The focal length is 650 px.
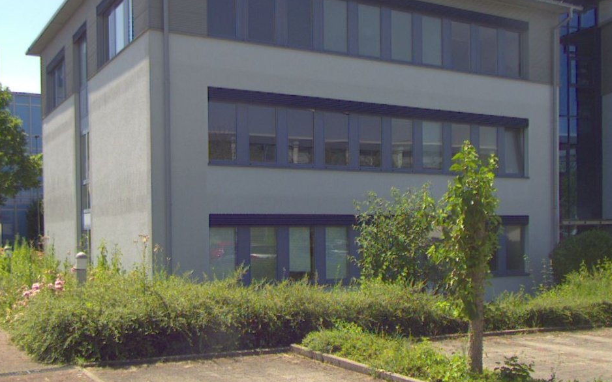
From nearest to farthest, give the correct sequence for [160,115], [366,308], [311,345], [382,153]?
[311,345] → [366,308] → [160,115] → [382,153]

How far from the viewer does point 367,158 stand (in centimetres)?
1994

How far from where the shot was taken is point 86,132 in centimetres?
2155

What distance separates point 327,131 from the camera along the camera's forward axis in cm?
1917

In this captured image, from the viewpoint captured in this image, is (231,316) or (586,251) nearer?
(231,316)

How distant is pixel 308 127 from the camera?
1879 centimetres

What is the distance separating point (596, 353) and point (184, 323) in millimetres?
5552

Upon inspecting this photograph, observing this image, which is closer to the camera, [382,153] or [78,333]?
[78,333]

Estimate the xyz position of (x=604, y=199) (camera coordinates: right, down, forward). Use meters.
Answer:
(11.02, 0.38, 26.33)

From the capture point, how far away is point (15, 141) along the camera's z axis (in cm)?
3866

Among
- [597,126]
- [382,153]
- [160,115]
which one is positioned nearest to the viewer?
[160,115]

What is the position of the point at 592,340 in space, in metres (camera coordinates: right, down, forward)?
(4.21, 2.18, 10.28)

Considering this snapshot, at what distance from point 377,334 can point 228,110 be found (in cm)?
952

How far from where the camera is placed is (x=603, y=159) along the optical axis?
26403mm

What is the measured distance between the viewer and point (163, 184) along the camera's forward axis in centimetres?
1594

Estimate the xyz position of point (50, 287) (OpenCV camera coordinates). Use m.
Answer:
(-3.81, 1.39, 9.20)

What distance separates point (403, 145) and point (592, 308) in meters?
9.21

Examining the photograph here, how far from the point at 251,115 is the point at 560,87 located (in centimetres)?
1214

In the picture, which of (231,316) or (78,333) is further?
(231,316)

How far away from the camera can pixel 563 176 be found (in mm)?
24451

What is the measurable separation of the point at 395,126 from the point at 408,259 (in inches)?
344

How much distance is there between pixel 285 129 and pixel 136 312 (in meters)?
11.5

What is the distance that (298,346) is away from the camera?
324 inches
